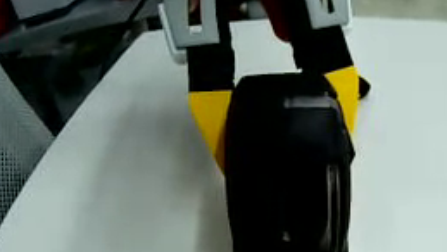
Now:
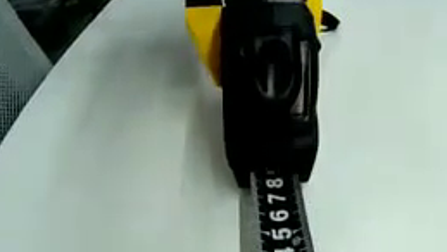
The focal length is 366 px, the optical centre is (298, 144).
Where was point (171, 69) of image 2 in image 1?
[182, 148]
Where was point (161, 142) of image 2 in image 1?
[172, 242]
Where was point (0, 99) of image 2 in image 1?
out of view
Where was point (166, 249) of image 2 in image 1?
out of view
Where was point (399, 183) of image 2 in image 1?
out of view
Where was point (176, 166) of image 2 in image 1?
out of view
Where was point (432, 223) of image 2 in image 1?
out of view
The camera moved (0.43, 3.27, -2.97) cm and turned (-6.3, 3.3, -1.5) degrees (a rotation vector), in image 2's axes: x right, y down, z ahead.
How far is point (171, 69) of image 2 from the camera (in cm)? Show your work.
Match in image 1: (182, 148)
Lens distortion: too large to triangulate
Depth ≈ 28.6 cm
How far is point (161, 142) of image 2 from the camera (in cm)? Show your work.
Match in image 1: (172, 242)
Lens distortion: too large to triangulate
Depth ≈ 22.0 cm
